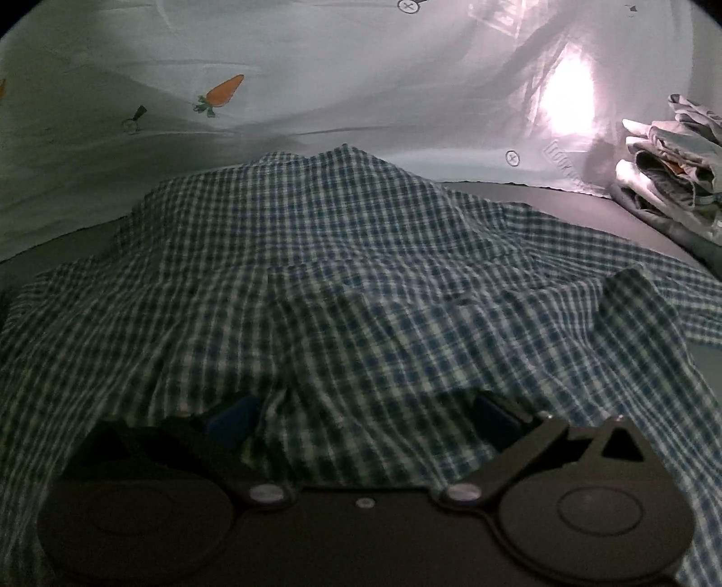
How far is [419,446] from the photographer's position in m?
0.13

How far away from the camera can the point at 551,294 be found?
0.628 ft

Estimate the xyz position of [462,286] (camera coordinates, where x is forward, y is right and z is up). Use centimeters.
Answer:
(22.6, 6.4, 1.9)

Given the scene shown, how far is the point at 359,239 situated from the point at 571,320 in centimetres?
17.4

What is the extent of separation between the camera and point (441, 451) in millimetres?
131

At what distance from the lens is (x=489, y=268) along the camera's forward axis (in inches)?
9.46

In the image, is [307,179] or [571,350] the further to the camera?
[307,179]

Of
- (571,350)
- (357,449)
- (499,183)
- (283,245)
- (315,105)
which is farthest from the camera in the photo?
(499,183)

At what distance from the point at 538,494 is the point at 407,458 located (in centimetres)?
7.9

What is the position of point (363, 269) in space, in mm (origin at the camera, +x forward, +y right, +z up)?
(227, -4, 30)

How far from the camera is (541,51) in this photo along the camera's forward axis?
335mm

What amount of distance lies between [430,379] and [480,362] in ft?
0.10

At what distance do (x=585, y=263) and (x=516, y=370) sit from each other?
176 millimetres

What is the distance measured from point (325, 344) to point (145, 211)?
9.69 inches

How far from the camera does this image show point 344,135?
392 millimetres

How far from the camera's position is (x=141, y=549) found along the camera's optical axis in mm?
34

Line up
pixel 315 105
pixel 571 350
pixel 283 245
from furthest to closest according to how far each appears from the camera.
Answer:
1. pixel 315 105
2. pixel 283 245
3. pixel 571 350

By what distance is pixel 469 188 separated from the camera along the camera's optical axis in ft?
1.43

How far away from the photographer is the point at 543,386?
0.489ft

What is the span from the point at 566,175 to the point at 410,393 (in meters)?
0.55

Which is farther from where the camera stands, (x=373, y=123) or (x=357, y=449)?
(x=373, y=123)

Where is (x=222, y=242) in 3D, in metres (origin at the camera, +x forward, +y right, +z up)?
(0.252, -0.120, 0.059)
